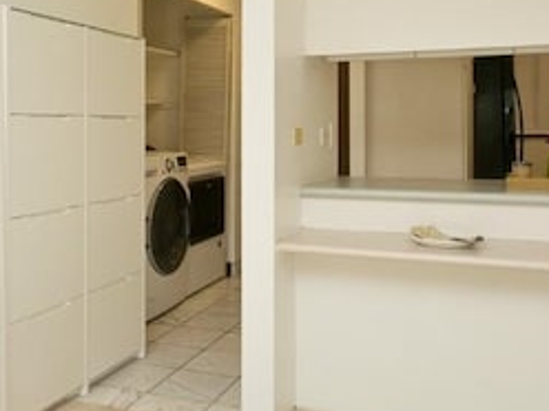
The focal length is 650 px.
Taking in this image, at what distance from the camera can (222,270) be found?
533 centimetres

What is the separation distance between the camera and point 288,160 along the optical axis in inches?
108

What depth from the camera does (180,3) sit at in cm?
471

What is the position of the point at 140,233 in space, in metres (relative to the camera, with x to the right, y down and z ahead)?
(-0.72, 0.14, 3.48)

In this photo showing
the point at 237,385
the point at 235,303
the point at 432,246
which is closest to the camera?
the point at 432,246

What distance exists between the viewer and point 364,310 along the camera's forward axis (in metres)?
2.85

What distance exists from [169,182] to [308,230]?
1533 millimetres

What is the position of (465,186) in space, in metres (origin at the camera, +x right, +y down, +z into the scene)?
(0.82, -0.10, 2.90)

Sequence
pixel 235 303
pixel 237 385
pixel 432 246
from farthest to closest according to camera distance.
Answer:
pixel 235 303
pixel 237 385
pixel 432 246

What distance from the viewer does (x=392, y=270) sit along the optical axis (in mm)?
2791

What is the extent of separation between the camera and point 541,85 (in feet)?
17.5

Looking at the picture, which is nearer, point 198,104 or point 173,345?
point 173,345

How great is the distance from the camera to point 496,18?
8.54 feet

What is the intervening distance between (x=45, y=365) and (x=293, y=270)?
1.11 meters

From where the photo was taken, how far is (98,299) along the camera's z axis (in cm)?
312

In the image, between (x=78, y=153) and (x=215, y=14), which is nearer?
(x=78, y=153)

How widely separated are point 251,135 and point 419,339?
1.08m

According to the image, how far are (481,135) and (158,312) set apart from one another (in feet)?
7.56

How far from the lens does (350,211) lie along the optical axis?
287 cm

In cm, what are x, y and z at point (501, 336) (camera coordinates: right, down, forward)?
(87, 49, 269)

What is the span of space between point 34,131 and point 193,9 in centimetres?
269

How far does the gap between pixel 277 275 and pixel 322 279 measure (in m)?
0.30

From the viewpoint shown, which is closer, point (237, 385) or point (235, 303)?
point (237, 385)
